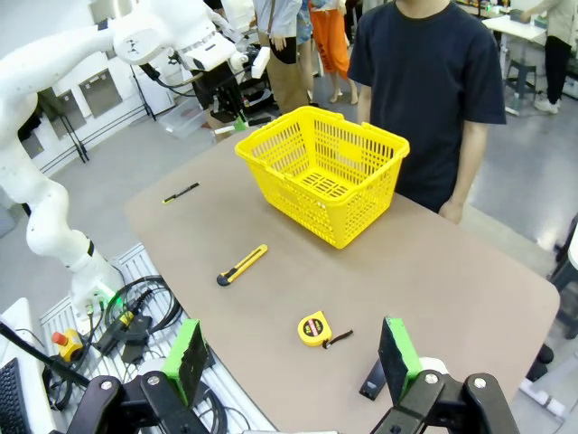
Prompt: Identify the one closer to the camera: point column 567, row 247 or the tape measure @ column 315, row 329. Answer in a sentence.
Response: I'd say the tape measure @ column 315, row 329.

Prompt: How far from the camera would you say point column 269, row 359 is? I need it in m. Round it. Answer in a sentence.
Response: It's 0.59 meters away.

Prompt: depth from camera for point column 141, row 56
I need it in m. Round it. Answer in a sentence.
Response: I'd estimate 0.47 meters.

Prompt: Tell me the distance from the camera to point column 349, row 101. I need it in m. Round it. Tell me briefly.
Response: About 3.21 meters.

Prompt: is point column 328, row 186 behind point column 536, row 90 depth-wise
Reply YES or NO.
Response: NO.

